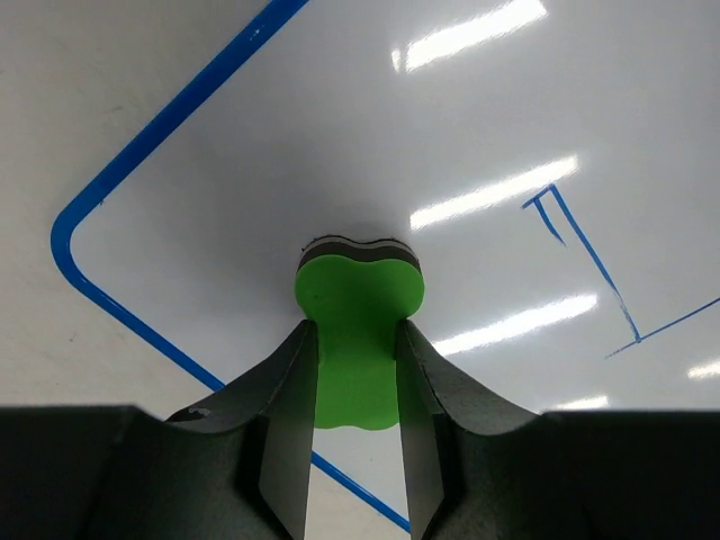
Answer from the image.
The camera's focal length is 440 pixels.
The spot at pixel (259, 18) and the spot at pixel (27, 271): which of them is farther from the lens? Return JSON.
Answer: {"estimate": "spot at pixel (27, 271)"}
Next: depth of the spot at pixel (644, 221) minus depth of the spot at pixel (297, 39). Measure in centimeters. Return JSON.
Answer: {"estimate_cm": 3.1}
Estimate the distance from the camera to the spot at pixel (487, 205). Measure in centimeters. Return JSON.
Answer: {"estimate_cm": 14.6}
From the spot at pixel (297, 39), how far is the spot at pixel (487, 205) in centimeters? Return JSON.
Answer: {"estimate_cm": 7.7}
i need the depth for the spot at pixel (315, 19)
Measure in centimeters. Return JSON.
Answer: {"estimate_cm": 11.7}
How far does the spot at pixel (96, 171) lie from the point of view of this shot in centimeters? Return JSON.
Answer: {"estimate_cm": 13.5}
